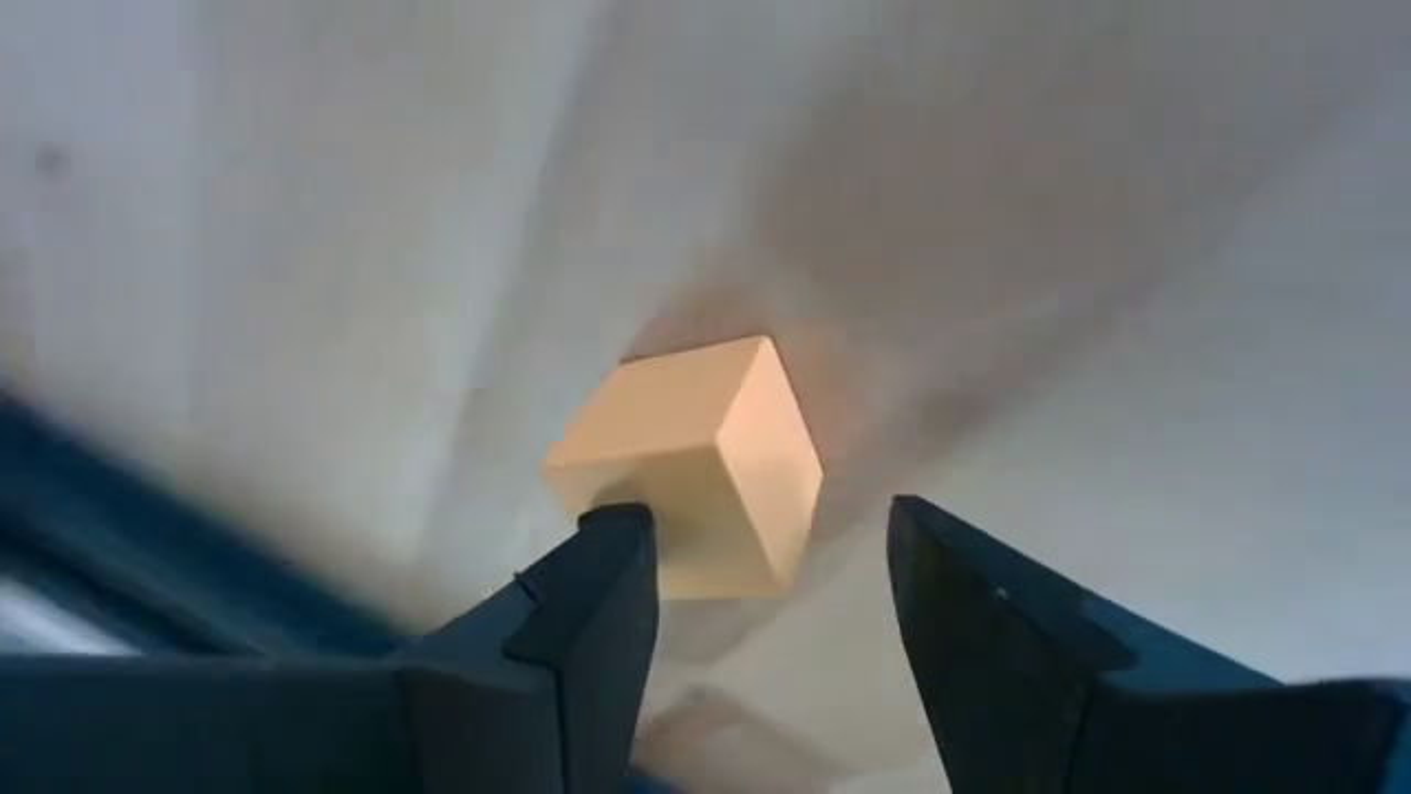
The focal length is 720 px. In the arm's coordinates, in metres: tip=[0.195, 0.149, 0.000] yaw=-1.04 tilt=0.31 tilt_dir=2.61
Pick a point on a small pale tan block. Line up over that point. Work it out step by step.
Small pale tan block: pixel (695, 459)
Spot straight below the gripper: (777, 529)
Error right in the image ≈ -0.009 m
Error up in the image ≈ 0.019 m
Image right, in the arm's axes = (cos(yaw), sin(yaw)) = (cos(-1.04), sin(-1.04)) = (0.506, -0.862)
Image up, in the arm's axes = (-sin(yaw), cos(yaw)) = (0.862, 0.506)
Move = error right × image right + error up × image up = -0.009 × (0.506, -0.862) + 0.019 × (0.862, 0.506) = (0.012, 0.017) m
Target = tip + move = (0.195, 0.149) + (0.012, 0.017) = (0.207, 0.166) m
Distance to move = √(0.012² + 0.017²) = 0.021 m
Already lined up (within 0.02 m)? 0.021 ≥ 0.02, so no
